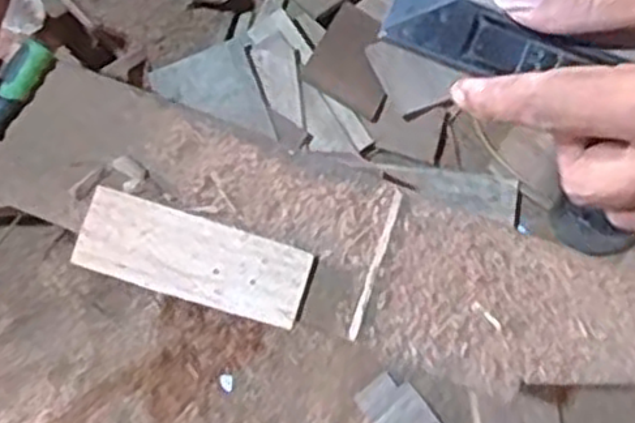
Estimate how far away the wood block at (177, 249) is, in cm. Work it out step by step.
Edges: (82, 221), (304, 294)
Physical size ≈ 21.5 cm
Size in pixels = sqrt((304 - 82)^2 + (294 - 221)^2) = 234 px
Focal length ≈ 860 px
Distance from the camera = focal length * physical size / size in pixels = 860 * 21.5 / 234 = 79.0 cm
